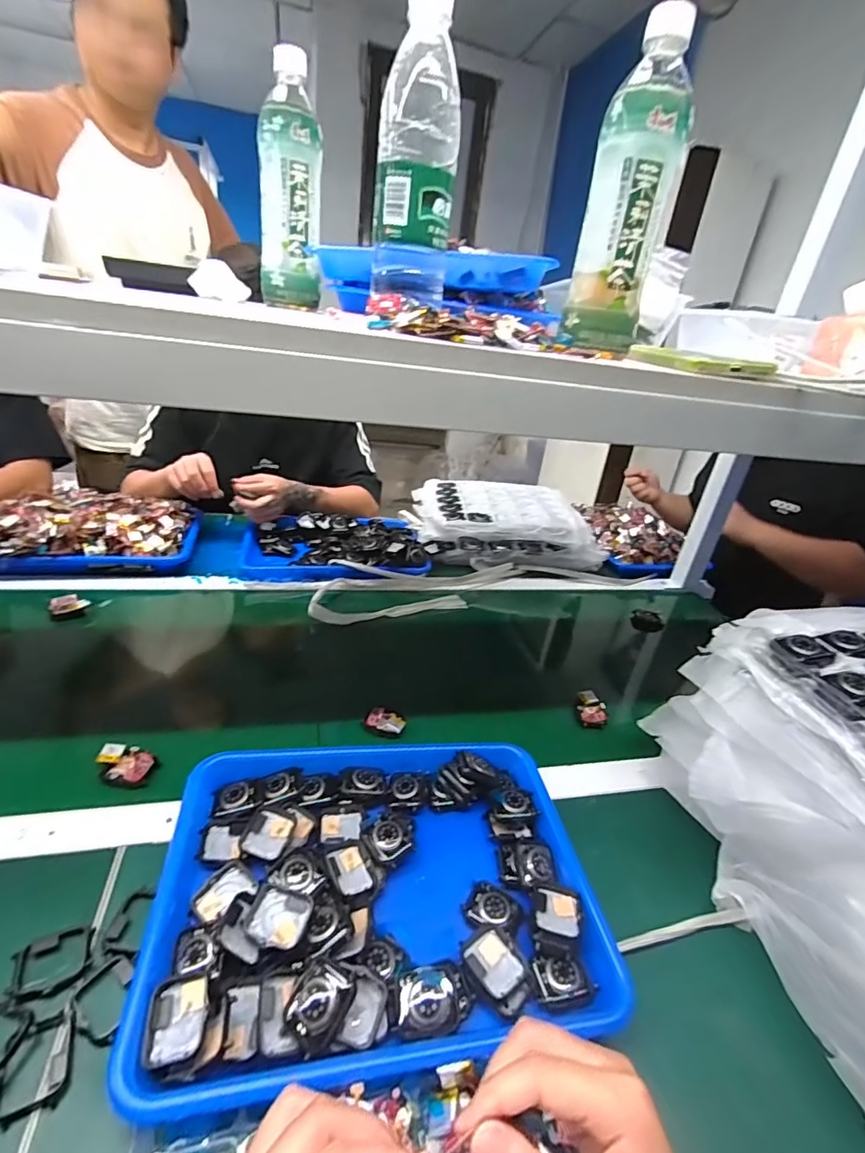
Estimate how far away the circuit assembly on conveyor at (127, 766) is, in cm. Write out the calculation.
Edge pixels: (95, 763), (159, 763)
Actual size: about 6.0 cm
Apparent size = 159 - 95 = 64 px
Focal length: about 510 px
Depth = focal length * actual size / apparent size = 510 * 6.0 / 64 = 47.8 cm
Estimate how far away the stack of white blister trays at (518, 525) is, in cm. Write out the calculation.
Edge pixels: (407, 521), (589, 527)
Actual size: about 36.5 cm
Apparent size = sqrt((589 - 407)^2 + (527 - 521)^2) = 182 px
Depth = focal length * actual size / apparent size = 510 * 36.5 / 182 = 102.3 cm
